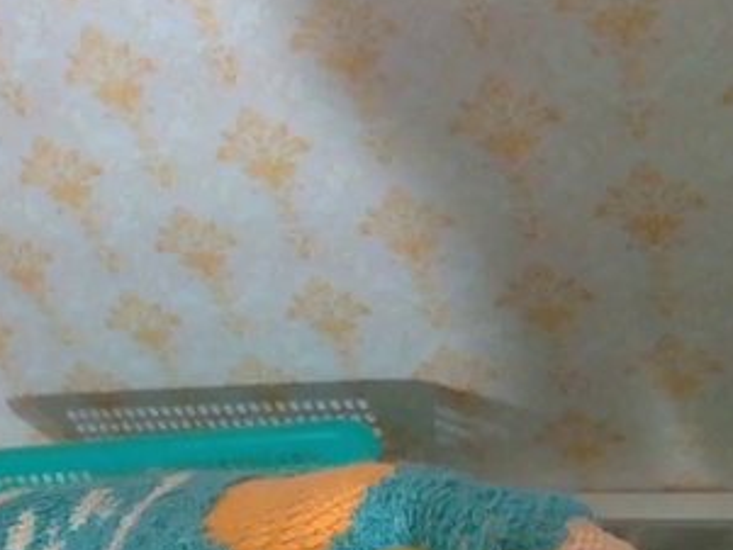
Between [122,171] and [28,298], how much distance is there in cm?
15.7

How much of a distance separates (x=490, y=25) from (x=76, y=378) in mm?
441

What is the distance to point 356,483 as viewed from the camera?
0.11m

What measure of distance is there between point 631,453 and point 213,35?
380 millimetres

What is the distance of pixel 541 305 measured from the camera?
1.880 feet

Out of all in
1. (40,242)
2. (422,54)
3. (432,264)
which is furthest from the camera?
(40,242)

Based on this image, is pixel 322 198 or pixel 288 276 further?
pixel 288 276

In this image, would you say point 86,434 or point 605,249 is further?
point 86,434

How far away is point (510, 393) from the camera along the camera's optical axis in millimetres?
627

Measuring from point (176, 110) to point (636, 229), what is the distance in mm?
269

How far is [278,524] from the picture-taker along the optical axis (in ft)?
0.39

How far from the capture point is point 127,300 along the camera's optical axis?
26.36 inches

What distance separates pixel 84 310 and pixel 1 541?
1.814 ft

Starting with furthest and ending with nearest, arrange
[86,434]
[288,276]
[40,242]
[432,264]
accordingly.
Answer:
[86,434]
[40,242]
[288,276]
[432,264]

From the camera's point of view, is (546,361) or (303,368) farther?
(303,368)

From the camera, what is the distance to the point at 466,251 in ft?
1.84

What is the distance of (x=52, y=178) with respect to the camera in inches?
24.16

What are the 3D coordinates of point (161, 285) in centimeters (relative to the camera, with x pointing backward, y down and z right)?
(-65.1, 0.7, -13.5)

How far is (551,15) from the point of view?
0.45m

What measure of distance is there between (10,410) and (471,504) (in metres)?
0.76

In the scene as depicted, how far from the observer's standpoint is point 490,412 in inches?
25.33

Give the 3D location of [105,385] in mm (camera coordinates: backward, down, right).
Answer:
(-737, 82, -193)

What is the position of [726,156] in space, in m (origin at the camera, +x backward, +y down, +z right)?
(-0.475, -0.061, 0.186)
